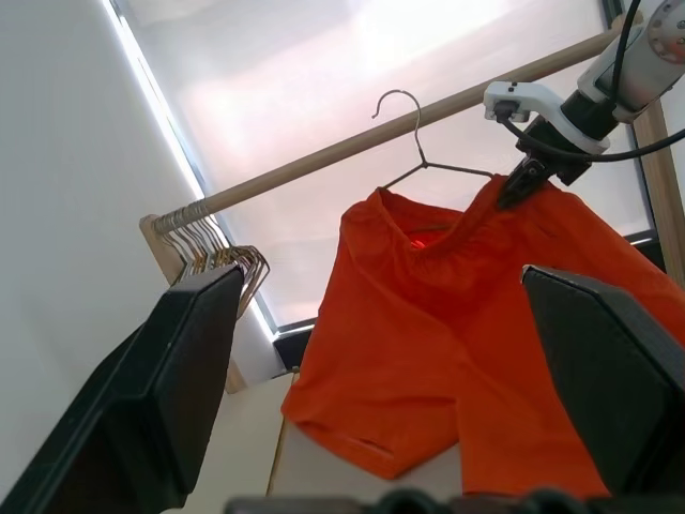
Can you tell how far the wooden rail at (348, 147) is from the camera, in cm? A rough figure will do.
It's about 67 cm away.
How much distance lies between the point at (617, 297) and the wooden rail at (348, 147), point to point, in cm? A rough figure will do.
Around 62 cm, point to point.
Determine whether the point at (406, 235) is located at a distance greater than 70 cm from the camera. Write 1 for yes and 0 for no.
0
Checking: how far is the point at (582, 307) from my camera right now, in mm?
The point at (582, 307) sits about 82 mm away.
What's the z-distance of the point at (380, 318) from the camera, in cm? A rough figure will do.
About 48 cm from the camera.
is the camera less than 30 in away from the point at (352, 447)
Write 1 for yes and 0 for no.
1
